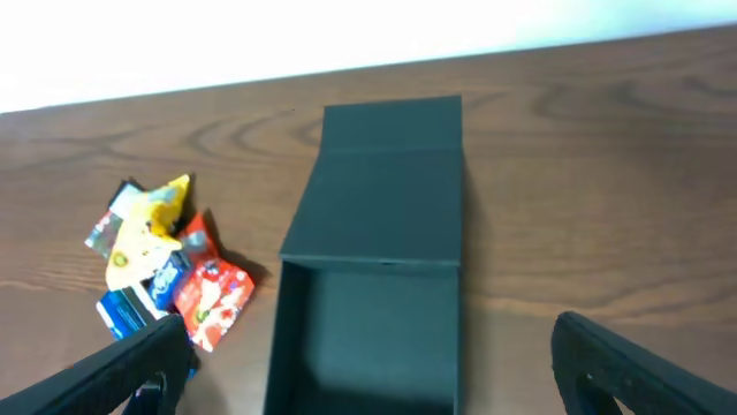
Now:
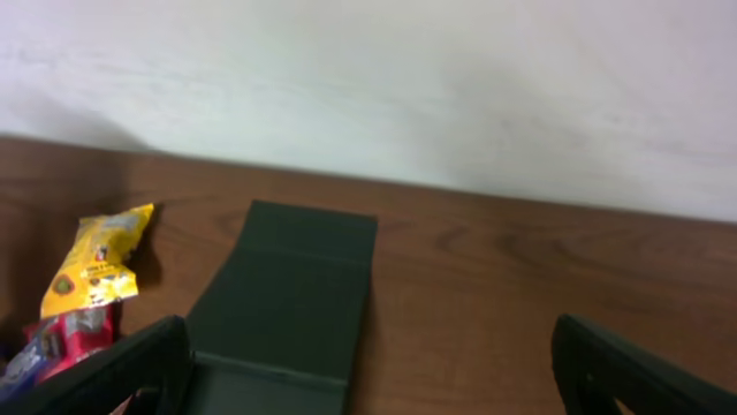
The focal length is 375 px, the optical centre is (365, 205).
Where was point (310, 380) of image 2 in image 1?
[421, 265]
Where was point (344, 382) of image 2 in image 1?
[457, 262]
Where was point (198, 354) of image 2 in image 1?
[306, 257]
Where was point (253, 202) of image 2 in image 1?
[325, 108]
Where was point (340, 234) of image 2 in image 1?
[422, 121]
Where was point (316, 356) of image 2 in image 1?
[422, 242]
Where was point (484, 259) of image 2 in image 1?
[593, 117]
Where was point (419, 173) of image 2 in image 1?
[501, 34]
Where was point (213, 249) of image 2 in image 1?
[298, 162]
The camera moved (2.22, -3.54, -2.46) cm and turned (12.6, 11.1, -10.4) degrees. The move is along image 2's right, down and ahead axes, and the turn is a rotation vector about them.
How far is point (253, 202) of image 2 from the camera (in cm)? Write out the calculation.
Match in image 1: (325, 108)
Lens distortion: small
Corrected for the turn = (325, 108) rotated by (-12.6, -11.1, 10.4) degrees = (263, 178)
Disparity in y = 178 − 202 = -24 px
Pixels from centre = 178 − 205 = -27 px
Depth = (focal length × move down − pixels from centre × move ahead) ÷ disparity = (375 × (-3.54) − (-27) × (-2.46)) ÷ (-24) = (-1327.5 − 66.42) ÷ (-24) = -1393.92 ÷ (-24) = 58.1 cm
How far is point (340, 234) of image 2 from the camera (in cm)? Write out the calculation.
Match in image 1: (422, 121)
Lens distortion: small
Corrected for the turn = (422, 121) rotated by (-12.6, -11.1, 10.4) degrees = (355, 210)
Disparity in y = 210 − 234 = -24 px
Pixels from centre = 210 − 205 = 5 px
Depth = (focal length × move down − pixels from centre × move ahead) ÷ disparity = (375 × (-3.54) − 5 × (-2.46)) ÷ (-24) = (-1327.5 − (-12.3)) ÷ (-24) = -1315.2 ÷ (-24) = 54.8 cm
